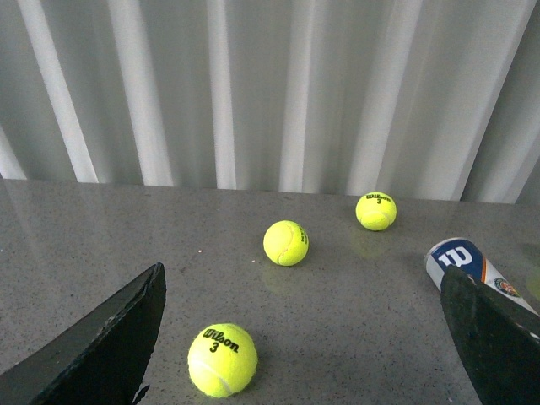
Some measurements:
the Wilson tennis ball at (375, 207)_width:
7 centimetres
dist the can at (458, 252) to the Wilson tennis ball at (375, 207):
17 centimetres
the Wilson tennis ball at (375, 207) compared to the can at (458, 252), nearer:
the can
